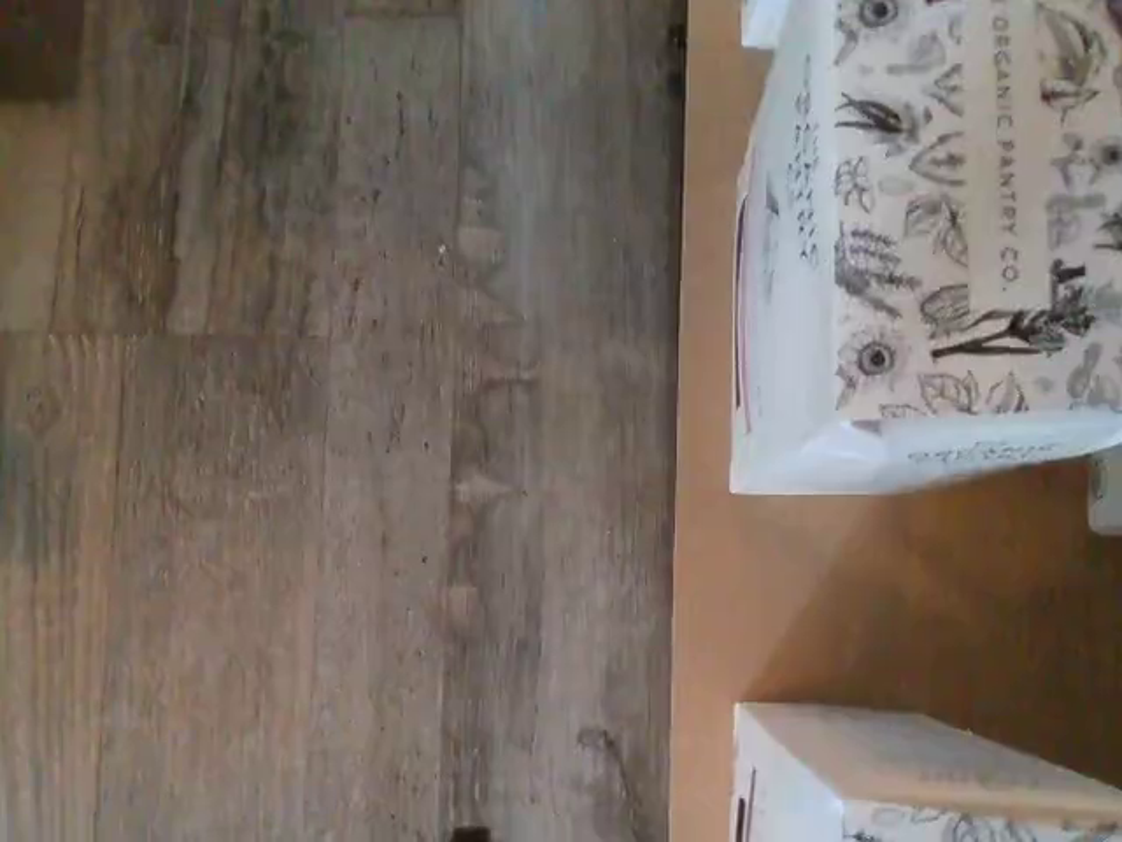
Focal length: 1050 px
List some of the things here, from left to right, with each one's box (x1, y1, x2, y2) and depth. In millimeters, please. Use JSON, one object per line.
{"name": "white patterned box", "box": [731, 0, 1122, 493], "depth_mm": 202}
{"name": "white patterned box", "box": [731, 703, 1122, 842], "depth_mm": 230}

